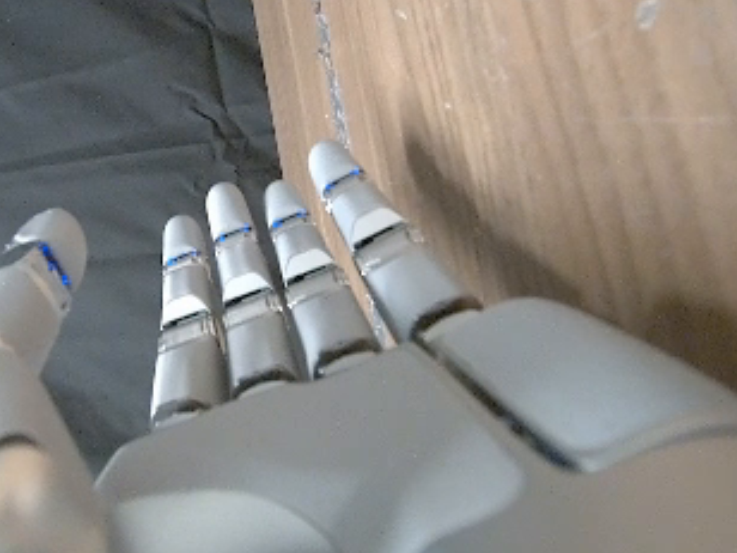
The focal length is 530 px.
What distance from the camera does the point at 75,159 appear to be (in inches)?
20.53

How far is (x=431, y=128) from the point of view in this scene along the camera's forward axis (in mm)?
187

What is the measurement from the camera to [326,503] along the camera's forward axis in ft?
0.191

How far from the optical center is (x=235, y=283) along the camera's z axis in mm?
123

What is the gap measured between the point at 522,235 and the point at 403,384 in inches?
3.39

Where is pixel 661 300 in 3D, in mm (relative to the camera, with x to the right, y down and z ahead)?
(47, 4, 111)

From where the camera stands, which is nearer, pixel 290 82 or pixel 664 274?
pixel 664 274

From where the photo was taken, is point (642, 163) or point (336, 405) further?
point (642, 163)

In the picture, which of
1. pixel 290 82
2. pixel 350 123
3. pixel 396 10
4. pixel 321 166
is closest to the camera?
pixel 321 166

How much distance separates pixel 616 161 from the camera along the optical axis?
11.4cm

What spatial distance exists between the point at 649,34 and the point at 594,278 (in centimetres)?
4.3

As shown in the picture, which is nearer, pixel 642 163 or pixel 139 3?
pixel 642 163

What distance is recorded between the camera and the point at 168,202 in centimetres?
54.2

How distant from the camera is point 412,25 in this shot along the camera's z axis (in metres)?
0.185

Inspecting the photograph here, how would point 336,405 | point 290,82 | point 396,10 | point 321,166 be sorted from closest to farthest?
1. point 336,405
2. point 321,166
3. point 396,10
4. point 290,82

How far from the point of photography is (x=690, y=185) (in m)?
0.101

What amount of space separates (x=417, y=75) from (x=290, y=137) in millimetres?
283

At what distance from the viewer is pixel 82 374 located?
52.7 cm

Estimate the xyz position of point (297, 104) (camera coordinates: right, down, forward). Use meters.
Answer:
(-0.054, -0.119, 0.400)

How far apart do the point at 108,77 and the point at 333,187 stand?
50.0 cm

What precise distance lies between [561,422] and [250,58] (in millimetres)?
559

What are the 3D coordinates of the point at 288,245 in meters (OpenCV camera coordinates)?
(-0.021, -0.007, 0.137)

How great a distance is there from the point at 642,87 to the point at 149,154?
52.1 cm
